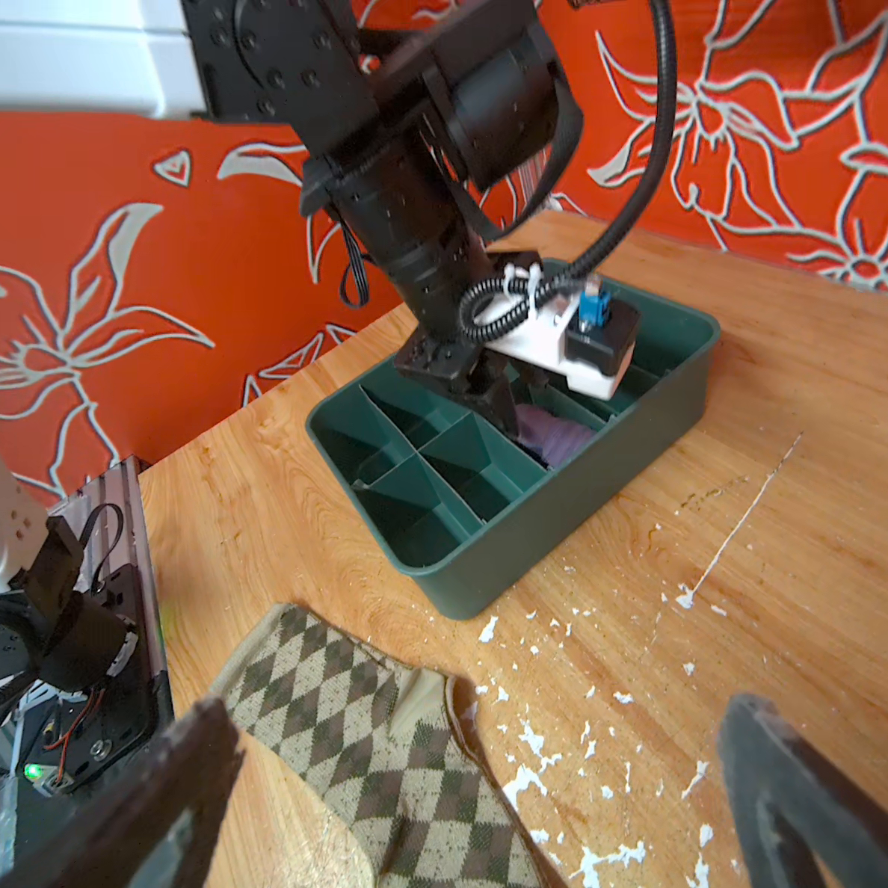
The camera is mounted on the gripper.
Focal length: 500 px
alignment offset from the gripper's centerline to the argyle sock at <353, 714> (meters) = 0.08 left, 0.23 down
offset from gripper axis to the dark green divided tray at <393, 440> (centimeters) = 8 left, 14 down
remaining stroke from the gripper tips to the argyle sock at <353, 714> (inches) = 7
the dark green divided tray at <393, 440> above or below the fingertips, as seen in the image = above
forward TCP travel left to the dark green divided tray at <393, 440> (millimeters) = 384
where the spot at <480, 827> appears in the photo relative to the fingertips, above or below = below
